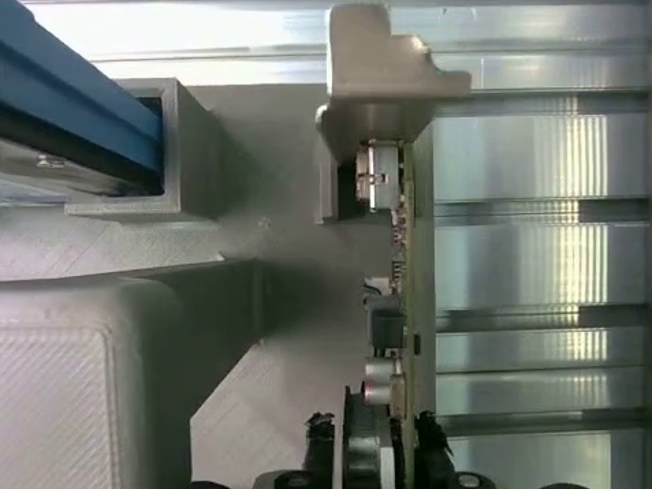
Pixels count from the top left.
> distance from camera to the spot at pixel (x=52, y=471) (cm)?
About 5.3 cm
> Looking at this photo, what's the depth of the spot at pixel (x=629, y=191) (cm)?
About 19.4 cm
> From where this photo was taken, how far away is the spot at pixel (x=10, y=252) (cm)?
About 19.5 cm
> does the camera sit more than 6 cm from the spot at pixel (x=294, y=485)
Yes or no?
Yes
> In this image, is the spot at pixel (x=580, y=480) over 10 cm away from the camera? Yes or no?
Yes
